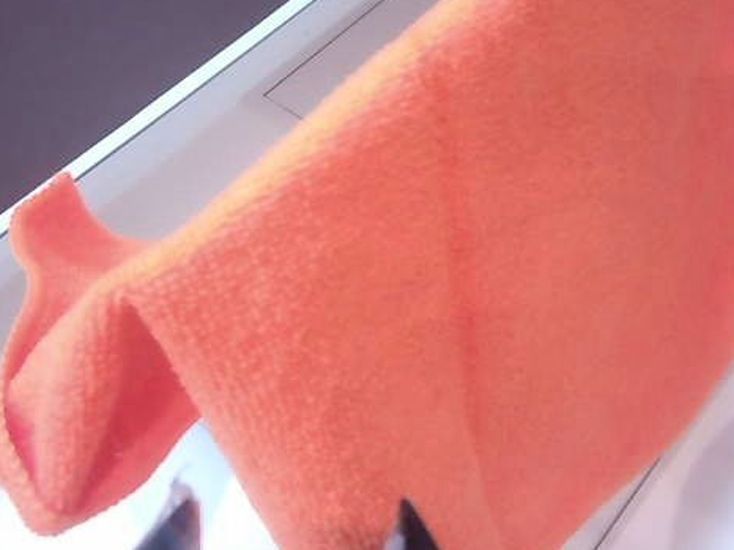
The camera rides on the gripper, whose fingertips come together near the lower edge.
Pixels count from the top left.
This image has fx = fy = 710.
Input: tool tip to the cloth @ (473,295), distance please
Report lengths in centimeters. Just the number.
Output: 10
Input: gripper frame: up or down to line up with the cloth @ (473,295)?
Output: down
